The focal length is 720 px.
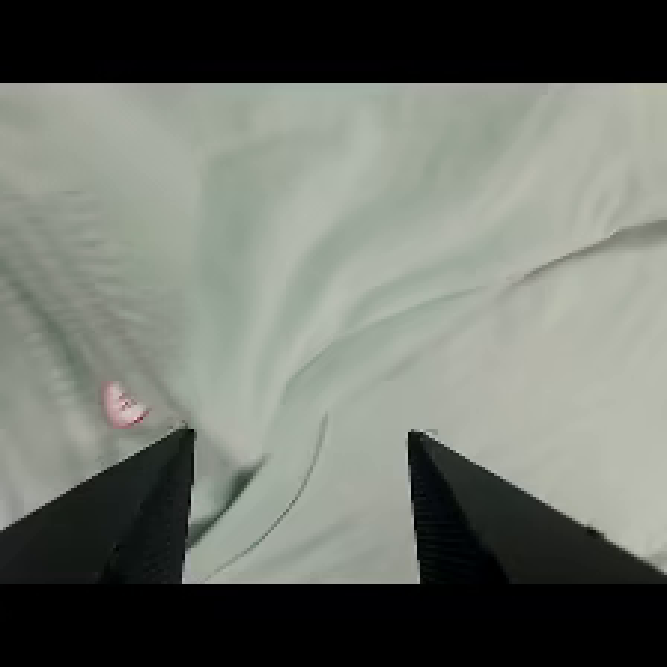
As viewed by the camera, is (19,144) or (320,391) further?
(320,391)

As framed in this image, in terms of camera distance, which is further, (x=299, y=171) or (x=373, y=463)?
(x=373, y=463)

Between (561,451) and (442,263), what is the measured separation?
5.07 inches

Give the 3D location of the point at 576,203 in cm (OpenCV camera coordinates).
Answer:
(10.0, -5.3, 26.9)

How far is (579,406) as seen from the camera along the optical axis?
322mm

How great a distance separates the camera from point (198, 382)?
0.232 meters

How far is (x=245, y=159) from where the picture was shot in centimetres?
20.6

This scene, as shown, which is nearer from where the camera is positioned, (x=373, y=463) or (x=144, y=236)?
(x=144, y=236)

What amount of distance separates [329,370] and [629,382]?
0.528ft

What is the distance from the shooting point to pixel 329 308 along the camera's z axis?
0.792 feet

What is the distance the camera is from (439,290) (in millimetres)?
258

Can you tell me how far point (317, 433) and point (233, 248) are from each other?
0.266 ft

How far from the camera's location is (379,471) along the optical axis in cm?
28.5

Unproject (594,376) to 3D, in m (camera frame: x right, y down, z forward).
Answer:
(0.126, 0.014, 0.318)

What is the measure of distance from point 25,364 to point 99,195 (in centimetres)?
5.4

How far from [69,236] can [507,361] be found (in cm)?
17.8

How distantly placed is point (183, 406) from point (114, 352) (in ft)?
0.101

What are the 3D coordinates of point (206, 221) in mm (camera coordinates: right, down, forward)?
(-30, -36, 210)

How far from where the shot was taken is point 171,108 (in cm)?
19.1

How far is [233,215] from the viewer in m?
0.213

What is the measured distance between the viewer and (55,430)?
0.218 metres
